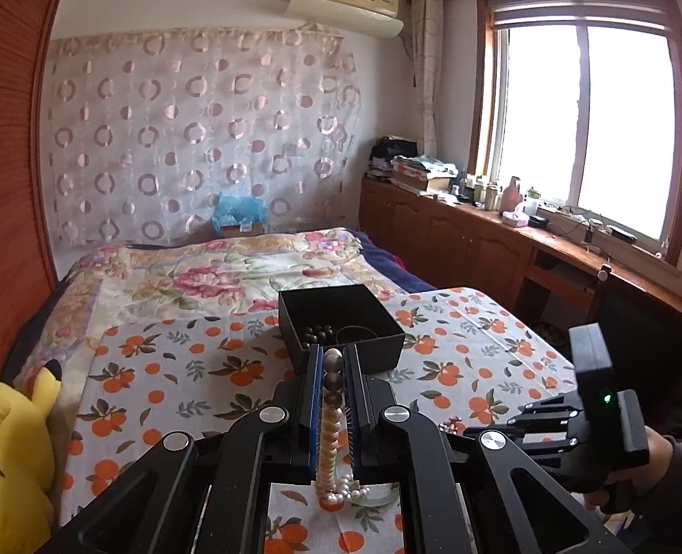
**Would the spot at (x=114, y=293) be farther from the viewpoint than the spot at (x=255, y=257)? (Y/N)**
N.

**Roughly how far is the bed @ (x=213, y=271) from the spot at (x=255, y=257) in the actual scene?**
distance from the bed @ (x=213, y=271) to the spot at (x=255, y=257) is roughly 0.7 ft

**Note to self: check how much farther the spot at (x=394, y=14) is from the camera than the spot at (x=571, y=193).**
Subtracting the depth of the spot at (x=571, y=193) from that of the spot at (x=394, y=14) gives 1.1 ft.

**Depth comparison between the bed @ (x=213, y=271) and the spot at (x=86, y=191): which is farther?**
Of the bed @ (x=213, y=271) and the spot at (x=86, y=191), the one with the larger depth is the spot at (x=86, y=191).

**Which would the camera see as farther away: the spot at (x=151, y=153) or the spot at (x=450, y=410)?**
Of the spot at (x=151, y=153) and the spot at (x=450, y=410), the more distant from the viewpoint is the spot at (x=151, y=153).

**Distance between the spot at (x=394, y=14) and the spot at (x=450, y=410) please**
The distance of the spot at (x=394, y=14) from the spot at (x=450, y=410) is about 8.6 ft.

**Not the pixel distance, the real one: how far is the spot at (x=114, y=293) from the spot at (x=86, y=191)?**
The direct distance between the spot at (x=114, y=293) and the spot at (x=86, y=191) works out to 3.9 ft.

